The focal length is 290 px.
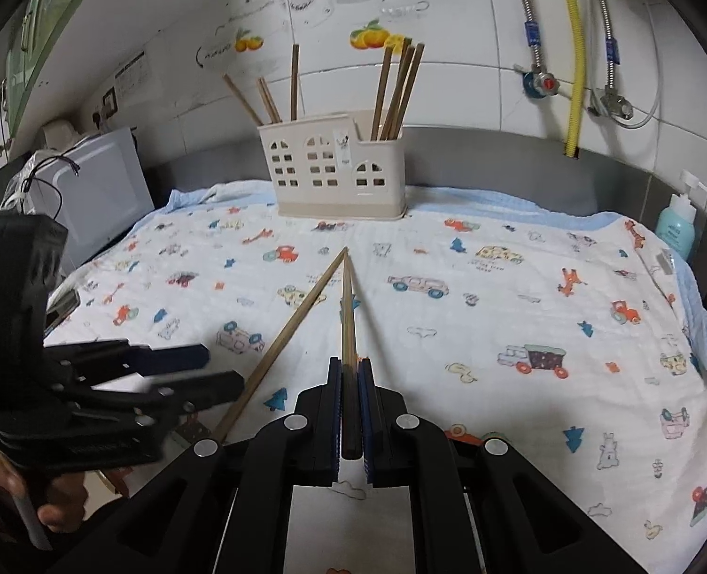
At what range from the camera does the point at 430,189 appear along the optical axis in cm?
43.2

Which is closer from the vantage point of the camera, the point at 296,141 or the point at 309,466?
the point at 309,466

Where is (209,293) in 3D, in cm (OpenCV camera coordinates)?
(-15.4, 0.6, 28.4)

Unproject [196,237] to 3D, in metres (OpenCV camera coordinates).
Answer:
(-0.250, -0.080, 0.409)

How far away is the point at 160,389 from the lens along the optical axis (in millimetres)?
108

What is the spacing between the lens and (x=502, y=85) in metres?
0.321

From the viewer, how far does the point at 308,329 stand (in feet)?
0.751

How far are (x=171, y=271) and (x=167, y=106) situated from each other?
485 mm

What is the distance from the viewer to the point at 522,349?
18.7 centimetres

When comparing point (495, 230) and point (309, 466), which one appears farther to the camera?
point (495, 230)

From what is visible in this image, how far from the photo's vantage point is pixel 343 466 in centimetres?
13.9

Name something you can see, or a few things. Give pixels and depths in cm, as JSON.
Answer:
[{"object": "utensil holder", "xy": [330, 175], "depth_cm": 35.8}]

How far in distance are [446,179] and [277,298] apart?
0.332 m

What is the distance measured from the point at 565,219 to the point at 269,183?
51.8 centimetres

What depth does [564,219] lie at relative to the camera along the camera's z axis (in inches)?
13.77

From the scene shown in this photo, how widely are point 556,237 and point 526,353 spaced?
0.719ft

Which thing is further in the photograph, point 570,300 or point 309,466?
point 570,300

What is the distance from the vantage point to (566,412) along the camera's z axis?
139mm
